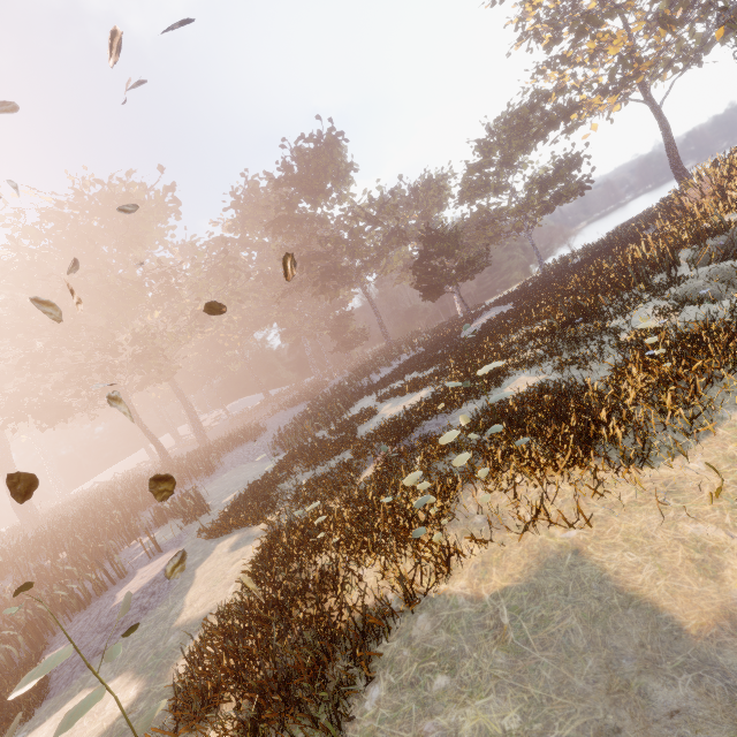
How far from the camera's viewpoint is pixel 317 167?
41.4 metres

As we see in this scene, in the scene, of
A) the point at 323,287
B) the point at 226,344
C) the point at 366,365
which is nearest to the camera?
the point at 366,365

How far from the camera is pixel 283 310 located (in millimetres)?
65625

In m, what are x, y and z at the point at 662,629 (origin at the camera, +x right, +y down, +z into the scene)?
(2.90, 2.57, 3.63)

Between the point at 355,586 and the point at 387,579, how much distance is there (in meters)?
0.63

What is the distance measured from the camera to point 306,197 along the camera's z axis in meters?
41.4

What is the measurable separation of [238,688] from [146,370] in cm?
3766

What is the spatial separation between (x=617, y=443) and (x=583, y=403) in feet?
5.05

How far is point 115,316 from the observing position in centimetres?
3822

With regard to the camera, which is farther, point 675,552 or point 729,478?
point 729,478

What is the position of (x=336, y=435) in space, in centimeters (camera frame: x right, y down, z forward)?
(-147, 313, 1714)

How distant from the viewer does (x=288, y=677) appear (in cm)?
498

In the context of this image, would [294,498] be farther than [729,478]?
Yes

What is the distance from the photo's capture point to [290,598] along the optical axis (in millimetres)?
6766

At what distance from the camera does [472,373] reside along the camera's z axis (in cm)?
1480

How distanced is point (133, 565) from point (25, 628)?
3631 millimetres

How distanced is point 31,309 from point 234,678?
42.8m

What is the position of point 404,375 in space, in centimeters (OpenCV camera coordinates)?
(238, 49, 2420)

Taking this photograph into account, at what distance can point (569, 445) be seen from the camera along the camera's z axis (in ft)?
22.7

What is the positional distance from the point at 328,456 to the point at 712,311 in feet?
40.8

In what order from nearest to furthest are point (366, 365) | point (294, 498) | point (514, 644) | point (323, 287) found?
point (514, 644), point (294, 498), point (366, 365), point (323, 287)

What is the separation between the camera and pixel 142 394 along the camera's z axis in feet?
223
